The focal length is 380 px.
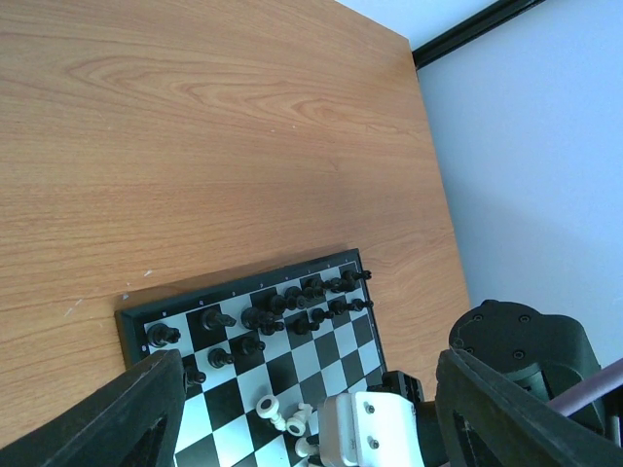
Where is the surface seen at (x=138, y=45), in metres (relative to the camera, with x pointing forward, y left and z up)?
(0.334, 0.150, 0.168)

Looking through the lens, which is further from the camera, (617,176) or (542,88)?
(542,88)

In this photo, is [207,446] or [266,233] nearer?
[207,446]

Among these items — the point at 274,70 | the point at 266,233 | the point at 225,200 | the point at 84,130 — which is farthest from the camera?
the point at 274,70

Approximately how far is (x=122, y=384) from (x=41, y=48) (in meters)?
0.312

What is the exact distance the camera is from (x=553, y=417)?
59 mm

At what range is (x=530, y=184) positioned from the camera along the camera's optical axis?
67.3 cm

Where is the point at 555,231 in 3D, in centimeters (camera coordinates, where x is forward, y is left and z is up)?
(65.3, -42.8, 0.7)

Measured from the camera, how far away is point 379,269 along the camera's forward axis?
0.515 m

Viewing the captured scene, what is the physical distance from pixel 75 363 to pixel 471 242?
2.281 feet

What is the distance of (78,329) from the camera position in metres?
0.261

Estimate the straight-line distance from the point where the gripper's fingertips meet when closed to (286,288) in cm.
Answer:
28.1

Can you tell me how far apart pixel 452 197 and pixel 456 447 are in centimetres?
74.5

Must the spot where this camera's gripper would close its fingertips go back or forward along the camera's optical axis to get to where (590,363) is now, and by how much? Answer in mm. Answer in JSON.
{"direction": "forward", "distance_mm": 106}

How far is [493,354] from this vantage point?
21.6cm

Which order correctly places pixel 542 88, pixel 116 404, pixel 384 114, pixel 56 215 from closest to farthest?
pixel 116 404 < pixel 56 215 < pixel 384 114 < pixel 542 88

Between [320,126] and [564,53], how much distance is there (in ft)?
1.499

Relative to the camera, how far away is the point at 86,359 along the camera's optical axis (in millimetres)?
260

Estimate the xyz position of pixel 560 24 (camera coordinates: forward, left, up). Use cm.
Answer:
(62.1, -41.6, 34.7)

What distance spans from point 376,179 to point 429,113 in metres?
0.330

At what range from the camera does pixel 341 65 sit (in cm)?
54.8

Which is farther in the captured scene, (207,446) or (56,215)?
(207,446)

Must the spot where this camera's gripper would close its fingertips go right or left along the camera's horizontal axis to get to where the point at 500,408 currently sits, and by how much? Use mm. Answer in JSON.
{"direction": "right", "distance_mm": 32}

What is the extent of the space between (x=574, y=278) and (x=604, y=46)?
0.371 meters

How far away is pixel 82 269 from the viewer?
269mm

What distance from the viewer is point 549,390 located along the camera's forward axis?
204 millimetres

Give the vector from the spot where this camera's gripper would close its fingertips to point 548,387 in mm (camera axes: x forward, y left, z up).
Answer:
(108, -129, -48)
